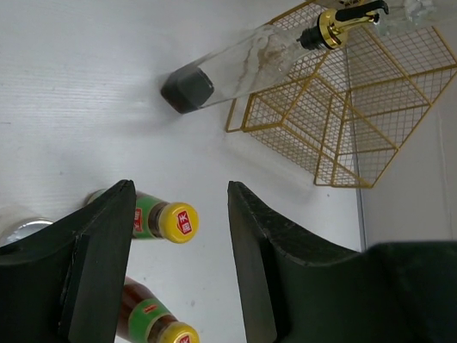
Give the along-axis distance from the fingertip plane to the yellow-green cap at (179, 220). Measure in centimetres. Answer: 4.7 cm.
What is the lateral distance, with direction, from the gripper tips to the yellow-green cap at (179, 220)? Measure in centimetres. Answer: Left by 0.6 cm.
